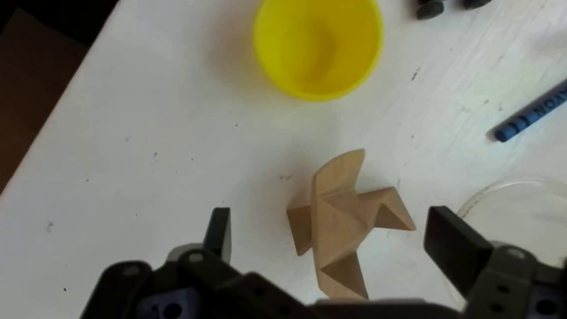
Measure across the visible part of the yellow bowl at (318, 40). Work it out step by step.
Physical span ~ 5.7 cm
Opposite edges: (254, 45), (382, 45)
Span in the image = 382 - 254 = 128 px
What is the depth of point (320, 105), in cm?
19.6
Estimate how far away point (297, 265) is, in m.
0.208
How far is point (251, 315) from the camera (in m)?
0.084
